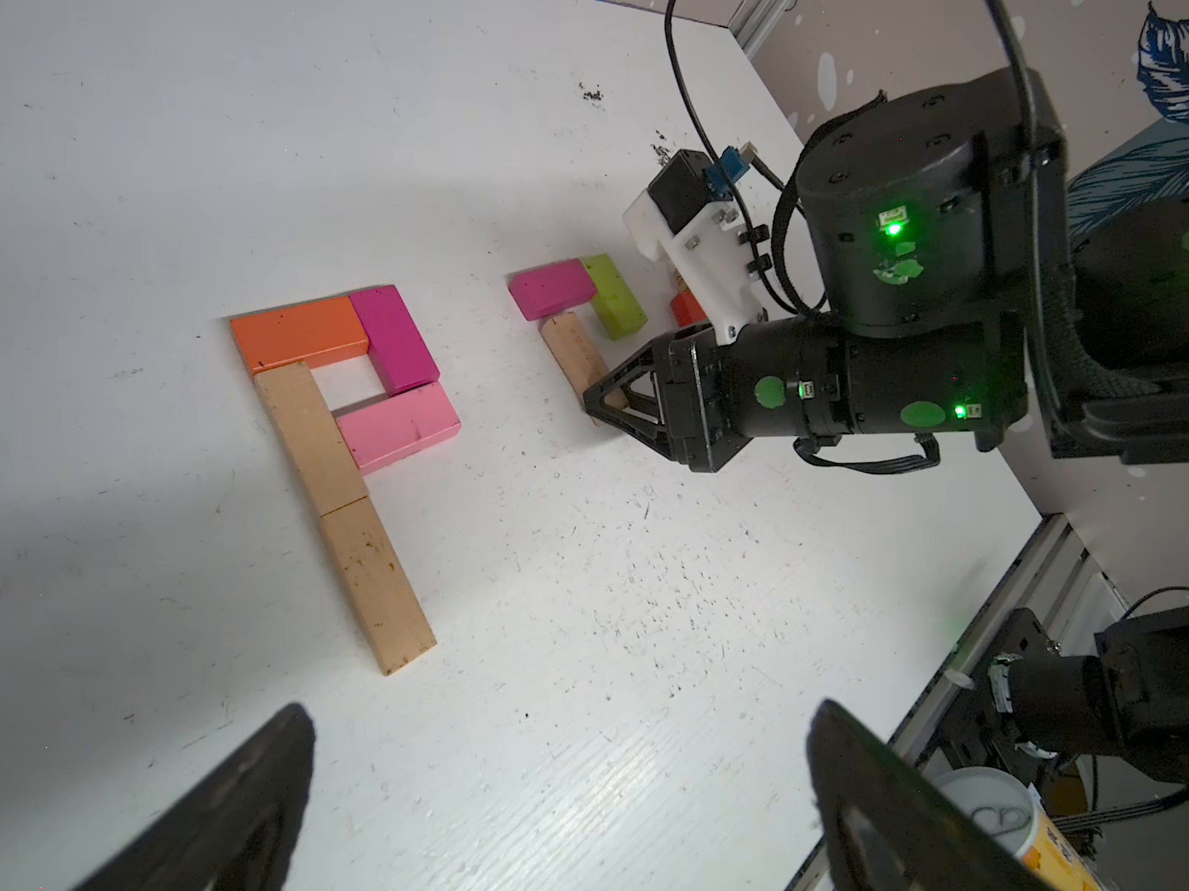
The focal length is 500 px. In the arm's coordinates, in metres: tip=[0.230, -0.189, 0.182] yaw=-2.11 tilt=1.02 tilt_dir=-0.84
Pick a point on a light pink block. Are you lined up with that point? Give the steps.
Light pink block: pixel (400, 427)
Going straight down, the gripper lands at: (398, 723)
Gap right in the image ≈ -0.021 m
Gap up in the image ≈ 0.130 m
Image right, in the arm's axes = (cos(yaw), sin(yaw)) = (cos(-2.11), sin(-2.11)) = (-0.513, -0.858)
Image up, in the arm's axes = (-sin(yaw), cos(yaw)) = (0.858, -0.513)
Move = gap right * image right + gap up * image up = -0.021 * (-0.513, -0.858) + 0.130 * (0.858, -0.513) = (0.122, -0.049) m
Target = tip + move = (0.230, -0.189) + (0.122, -0.049) = (0.352, -0.238) m
Distance to move = sqrt(0.122^2 + (-0.049)^2) = 0.131 m
Lined up (within 0.02 m)? 0.131 >= 0.02, so no
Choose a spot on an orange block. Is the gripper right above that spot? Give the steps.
Orange block: pixel (298, 333)
Going straight down, the gripper lands at: (398, 723)
Gap right in the image ≈ -0.078 m
Gap up in the image ≈ 0.169 m
Image right, in the arm's axes = (cos(yaw), sin(yaw)) = (cos(-2.11), sin(-2.11)) = (-0.513, -0.858)
Image up, in the arm's axes = (-sin(yaw), cos(yaw)) = (0.858, -0.513)
Move = gap right * image right + gap up * image up = -0.078 * (-0.513, -0.858) + 0.169 * (0.858, -0.513) = (0.185, -0.020) m
Target = tip + move = (0.230, -0.189) + (0.185, -0.020) = (0.415, -0.209) m
Distance to move = sqrt(0.185^2 + (-0.020)^2) = 0.186 m
Lined up (within 0.02 m)? 0.186 >= 0.02, so no
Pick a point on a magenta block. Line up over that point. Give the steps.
Magenta block: pixel (396, 336)
Going straight down, the gripper lands at: (398, 723)
Gap right in the image ≈ -0.030 m
Gap up in the image ≈ 0.183 m
Image right, in the arm's axes = (cos(yaw), sin(yaw)) = (cos(-2.11), sin(-2.11)) = (-0.513, -0.858)
Image up, in the arm's axes = (-sin(yaw), cos(yaw)) = (0.858, -0.513)
Move = gap right * image right + gap up * image up = -0.030 * (-0.513, -0.858) + 0.183 * (0.858, -0.513) = (0.172, -0.068) m
Target = tip + move = (0.230, -0.189) + (0.172, -0.068) = (0.402, -0.257) m
Distance to move = sqrt(0.172^2 + (-0.068)^2) = 0.185 m
Lined up before the move (within 0.02 m)? 0.185 >= 0.02, so no
